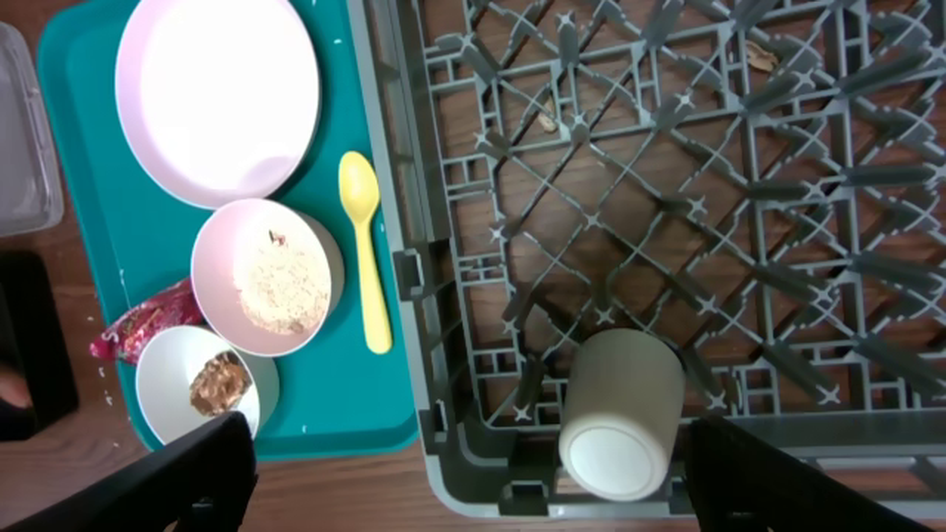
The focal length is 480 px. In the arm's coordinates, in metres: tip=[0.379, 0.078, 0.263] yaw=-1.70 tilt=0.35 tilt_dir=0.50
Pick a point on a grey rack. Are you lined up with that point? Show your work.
Grey rack: pixel (563, 237)
Spot straight below the gripper: (545, 259)
Gap right in the picture ≈ 0.012 m
Gap up in the picture ≈ 0.017 m
Picture right, in the arm's axes = (cos(yaw), sin(yaw)) = (cos(-1.70), sin(-1.70)) = (-0.129, -0.992)
Picture up, in the arm's axes = (-sin(yaw), cos(yaw)) = (0.992, -0.129)
Move = gap right × picture right + gap up × picture up = 0.012 × (-0.129, -0.992) + 0.017 × (0.992, -0.129) = (0.015, -0.014) m
New position = tip + move = (0.379, 0.078) + (0.015, -0.014) = (0.394, 0.064) m
Length of the move = √(0.015² + (-0.014)²) = 0.021 m
Lined up (within 0.02 m)? 0.021 ≥ 0.02, so no
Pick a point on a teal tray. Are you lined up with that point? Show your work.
Teal tray: pixel (343, 415)
Spot straight below the gripper: (545, 259)
Gap right in the picture ≈ -0.168 m
Gap up in the picture ≈ -0.144 m
Picture right, in the arm's axes = (cos(yaw), sin(yaw)) = (cos(-1.70), sin(-1.70)) = (-0.129, -0.992)
Picture up, in the arm's axes = (-sin(yaw), cos(yaw)) = (0.992, -0.129)
Move = gap right × picture right + gap up × picture up = -0.168 × (-0.129, -0.992) + (-0.144) × (0.992, -0.129) = (-0.121, 0.185) m
New position = tip + move = (0.379, 0.078) + (-0.121, 0.185) = (0.258, 0.263) m
Length of the move = √((-0.121)² + 0.185²) = 0.221 m
Lined up (within 0.02 m)? 0.221 ≥ 0.02, so no
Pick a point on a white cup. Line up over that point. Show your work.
White cup: pixel (625, 382)
Spot straight below the gripper: (545, 259)
Gap right in the picture ≈ 0.051 m
Gap up in the picture ≈ -0.057 m
Picture right, in the arm's axes = (cos(yaw), sin(yaw)) = (cos(-1.70), sin(-1.70)) = (-0.129, -0.992)
Picture up, in the arm's axes = (-sin(yaw), cos(yaw)) = (0.992, -0.129)
Move = gap right × picture right + gap up × picture up = 0.051 × (-0.129, -0.992) + (-0.057) × (0.992, -0.129) = (-0.063, -0.043) m
New position = tip + move = (0.379, 0.078) + (-0.063, -0.043) = (0.316, 0.035) m
Length of the move = √((-0.063)² + (-0.043)²) = 0.076 m
Lined up before the move (within 0.02 m)? 0.076 ≥ 0.02, so no
